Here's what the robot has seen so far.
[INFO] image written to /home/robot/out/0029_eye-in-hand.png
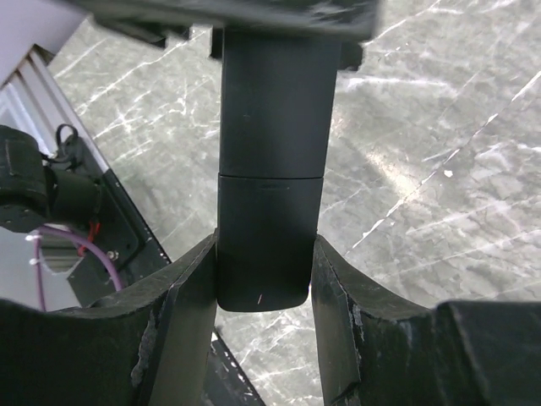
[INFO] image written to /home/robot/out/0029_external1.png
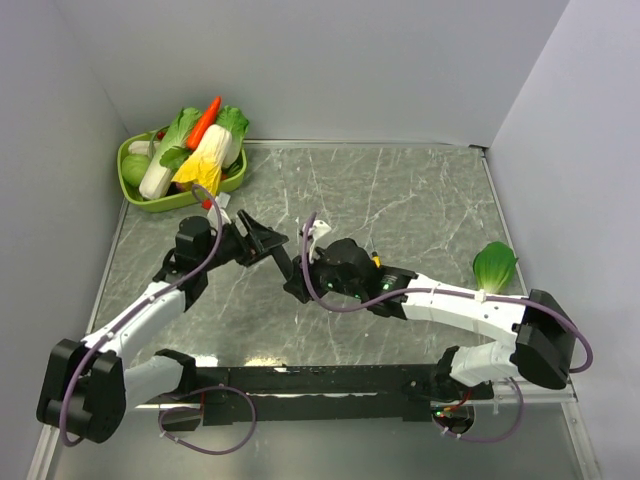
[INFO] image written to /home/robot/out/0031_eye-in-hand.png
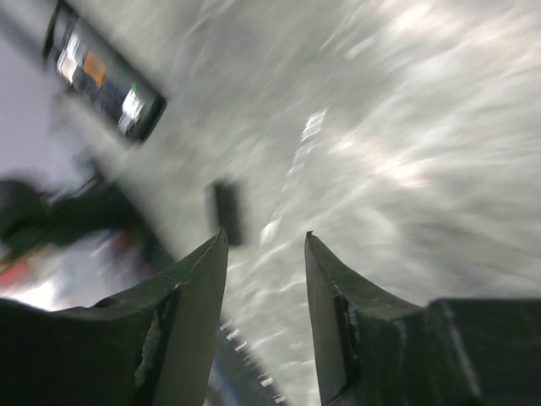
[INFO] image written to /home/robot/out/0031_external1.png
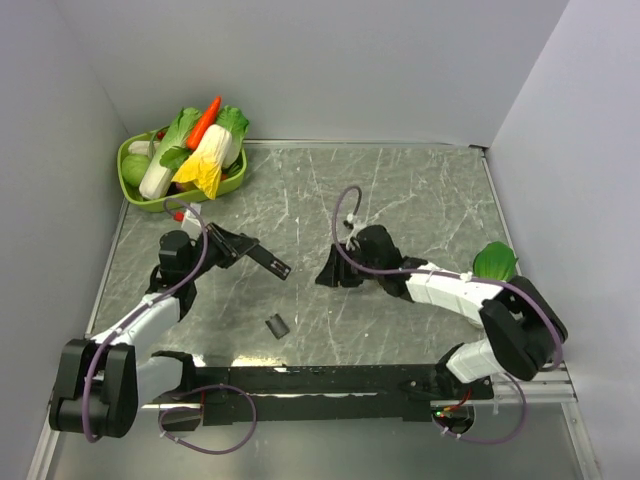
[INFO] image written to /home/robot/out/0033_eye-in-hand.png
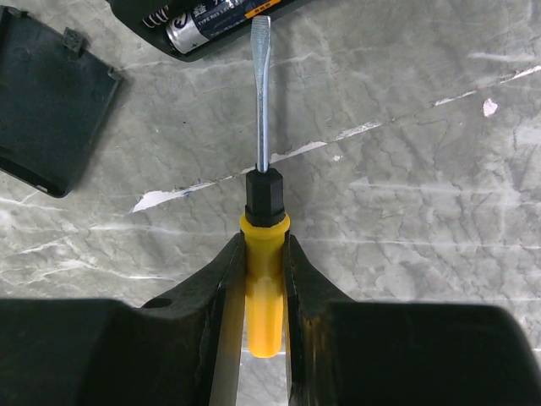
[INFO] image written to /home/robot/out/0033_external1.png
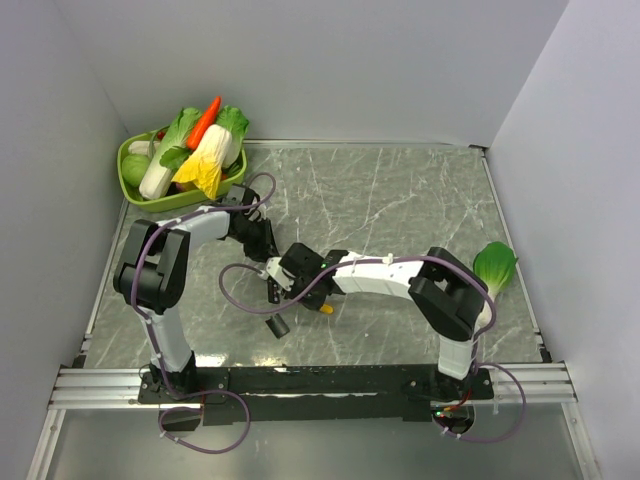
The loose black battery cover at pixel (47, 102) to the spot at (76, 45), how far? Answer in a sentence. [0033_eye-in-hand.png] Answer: The straight-line distance between the loose black battery cover at pixel (47, 102) and the spot at (76, 45) is 2.5cm.
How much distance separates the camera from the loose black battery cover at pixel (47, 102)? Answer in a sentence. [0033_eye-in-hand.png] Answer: From the lens, the loose black battery cover at pixel (47, 102) is about 11.9cm away.
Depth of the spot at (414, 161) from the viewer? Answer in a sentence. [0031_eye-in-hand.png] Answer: By my estimate, the spot at (414, 161) is 16.9cm from the camera.
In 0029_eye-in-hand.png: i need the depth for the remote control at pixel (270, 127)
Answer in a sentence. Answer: Looking through the camera, the remote control at pixel (270, 127) is about 11.5cm away.
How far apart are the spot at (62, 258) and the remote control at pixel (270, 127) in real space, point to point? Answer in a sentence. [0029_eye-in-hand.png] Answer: The straight-line distance between the spot at (62, 258) and the remote control at pixel (270, 127) is 41.6cm.
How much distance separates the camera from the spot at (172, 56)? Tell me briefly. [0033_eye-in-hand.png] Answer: The spot at (172, 56) sits 10.6cm from the camera.
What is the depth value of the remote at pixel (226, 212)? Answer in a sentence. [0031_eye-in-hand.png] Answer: The camera is separated from the remote at pixel (226, 212) by 28.3cm.
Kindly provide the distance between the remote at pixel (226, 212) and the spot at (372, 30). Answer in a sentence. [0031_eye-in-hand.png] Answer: The distance from the remote at pixel (226, 212) to the spot at (372, 30) is 17.4cm.
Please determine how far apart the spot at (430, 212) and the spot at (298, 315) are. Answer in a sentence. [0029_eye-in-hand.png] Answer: The actual distance between the spot at (430, 212) and the spot at (298, 315) is close to 14.5cm.
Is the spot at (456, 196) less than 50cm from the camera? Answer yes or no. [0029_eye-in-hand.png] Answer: yes
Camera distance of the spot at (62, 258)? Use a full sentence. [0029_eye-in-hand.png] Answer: The camera's distance to the spot at (62, 258) comes out to 41.6cm.
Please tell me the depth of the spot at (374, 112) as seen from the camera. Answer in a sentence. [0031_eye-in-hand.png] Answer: The image puts the spot at (374, 112) at a depth of 18.0cm.
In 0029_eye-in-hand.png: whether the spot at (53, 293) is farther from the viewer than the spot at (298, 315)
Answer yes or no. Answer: yes
